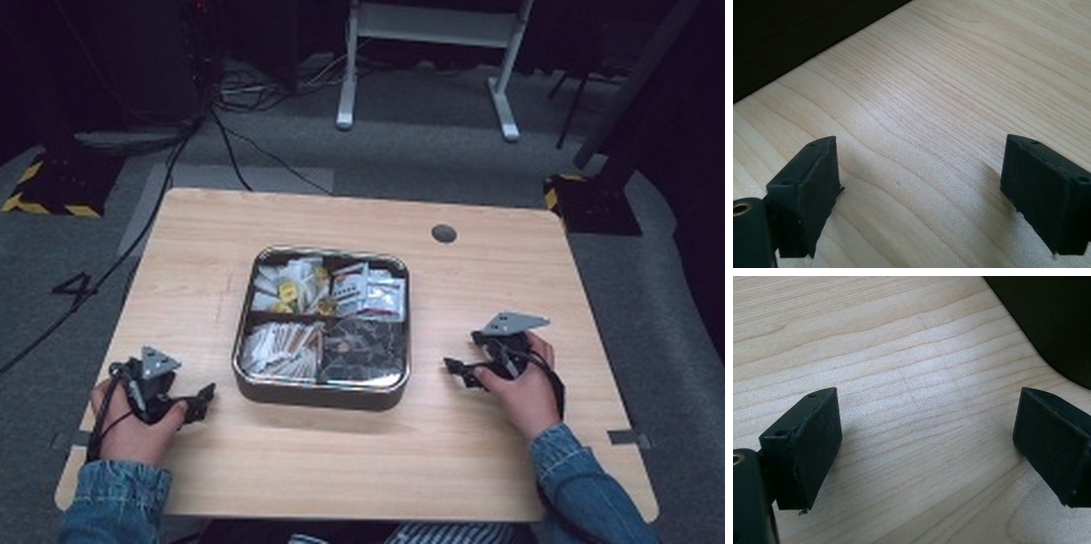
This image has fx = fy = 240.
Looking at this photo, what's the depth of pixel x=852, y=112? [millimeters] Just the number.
122

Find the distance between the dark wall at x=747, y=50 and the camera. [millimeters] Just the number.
108

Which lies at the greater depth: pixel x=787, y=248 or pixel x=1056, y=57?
pixel x=1056, y=57

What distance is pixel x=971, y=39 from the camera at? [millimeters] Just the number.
153

